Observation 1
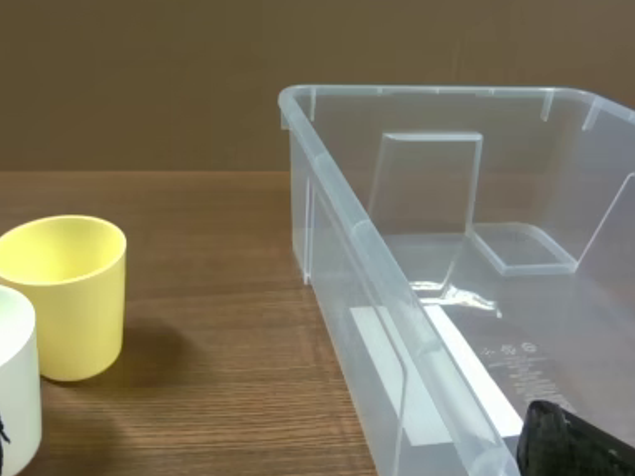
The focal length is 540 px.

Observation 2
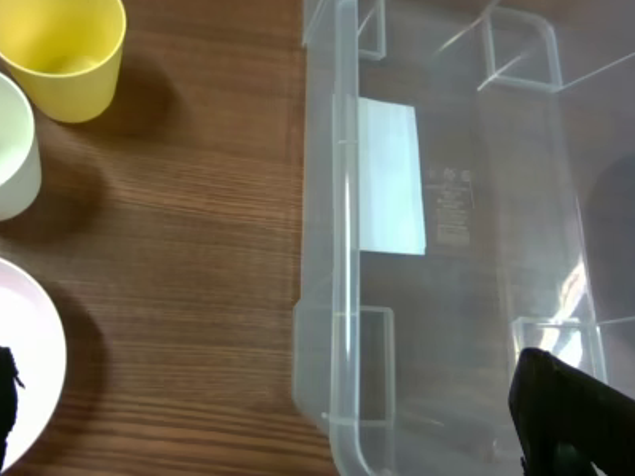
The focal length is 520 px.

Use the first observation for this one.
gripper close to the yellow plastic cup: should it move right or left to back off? Right
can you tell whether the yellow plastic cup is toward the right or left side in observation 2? Left
